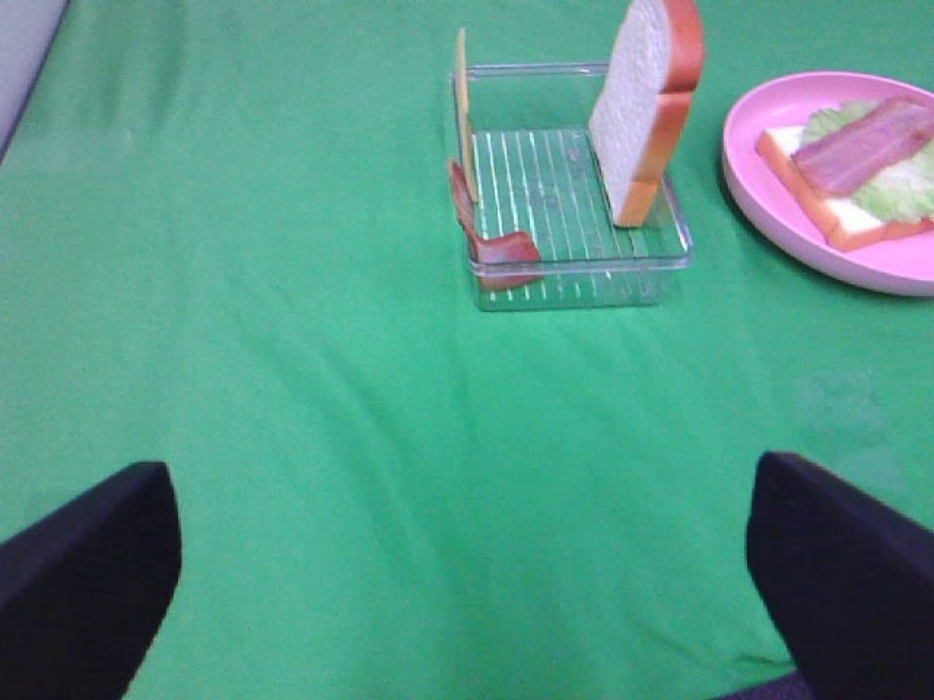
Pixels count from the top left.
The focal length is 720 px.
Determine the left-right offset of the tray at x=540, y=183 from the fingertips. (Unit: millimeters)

right: 62 mm

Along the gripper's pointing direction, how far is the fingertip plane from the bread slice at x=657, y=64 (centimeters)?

roughly 34.8 cm

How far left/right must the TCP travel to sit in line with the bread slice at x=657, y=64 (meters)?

right: 0.118 m

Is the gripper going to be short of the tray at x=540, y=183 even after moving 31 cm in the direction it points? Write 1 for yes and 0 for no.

1

